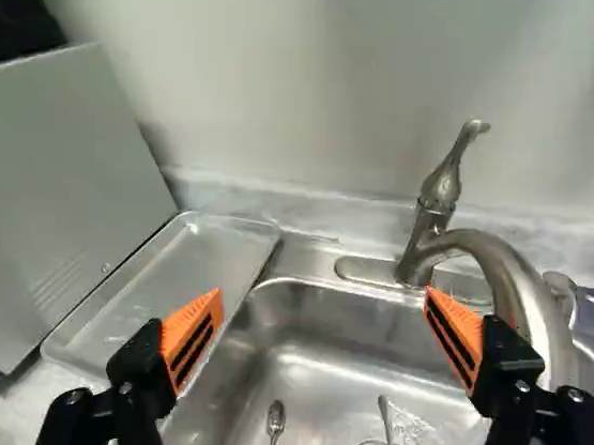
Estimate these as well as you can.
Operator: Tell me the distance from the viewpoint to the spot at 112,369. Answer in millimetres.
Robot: 108 mm
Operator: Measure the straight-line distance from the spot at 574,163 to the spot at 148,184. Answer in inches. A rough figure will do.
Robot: 27 in
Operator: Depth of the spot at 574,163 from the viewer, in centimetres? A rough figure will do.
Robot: 32 cm
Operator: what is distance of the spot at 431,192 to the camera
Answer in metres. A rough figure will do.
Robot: 0.30 m
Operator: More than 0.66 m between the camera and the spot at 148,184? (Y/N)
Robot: N
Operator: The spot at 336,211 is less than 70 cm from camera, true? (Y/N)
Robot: Y
